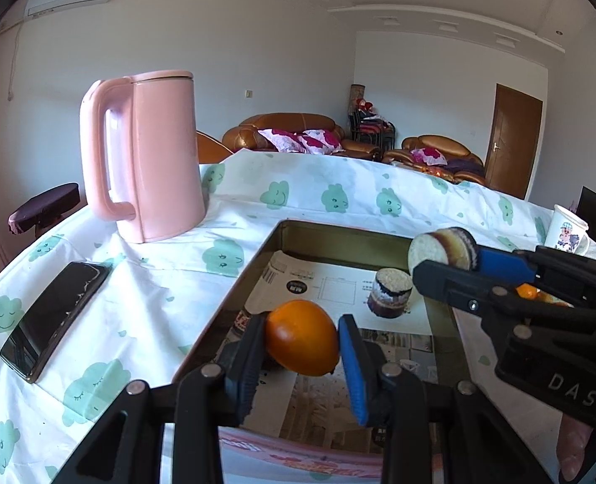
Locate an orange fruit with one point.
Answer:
(302, 337)

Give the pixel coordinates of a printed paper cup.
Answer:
(566,232)

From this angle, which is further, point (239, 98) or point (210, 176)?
point (239, 98)

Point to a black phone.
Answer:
(53, 320)

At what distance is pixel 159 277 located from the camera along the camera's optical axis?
228mm

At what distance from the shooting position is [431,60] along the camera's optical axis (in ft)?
10.260

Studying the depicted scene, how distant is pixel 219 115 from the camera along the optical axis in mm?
2416

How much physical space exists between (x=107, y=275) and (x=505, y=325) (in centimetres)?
32.4

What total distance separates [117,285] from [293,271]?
18.3 cm

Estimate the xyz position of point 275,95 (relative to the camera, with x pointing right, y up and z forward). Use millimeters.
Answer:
(-290, 1883, 2895)

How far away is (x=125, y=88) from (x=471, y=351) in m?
0.424

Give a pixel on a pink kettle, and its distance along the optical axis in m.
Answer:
[150,155], 0.255 m

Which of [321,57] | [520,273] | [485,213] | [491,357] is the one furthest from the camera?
[321,57]

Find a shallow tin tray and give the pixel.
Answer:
[242, 276]

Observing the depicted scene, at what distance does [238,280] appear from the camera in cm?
16.3

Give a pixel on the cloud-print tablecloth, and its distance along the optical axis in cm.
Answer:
(133, 306), 18.7 cm

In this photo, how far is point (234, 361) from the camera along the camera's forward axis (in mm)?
82

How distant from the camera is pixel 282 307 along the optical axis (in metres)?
0.118

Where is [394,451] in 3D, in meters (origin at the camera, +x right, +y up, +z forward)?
(0.023, -0.050, 0.043)

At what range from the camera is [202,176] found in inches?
16.58

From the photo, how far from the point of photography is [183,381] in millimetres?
68

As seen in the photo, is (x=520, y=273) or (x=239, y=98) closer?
(x=520, y=273)

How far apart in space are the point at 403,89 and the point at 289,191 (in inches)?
180.52
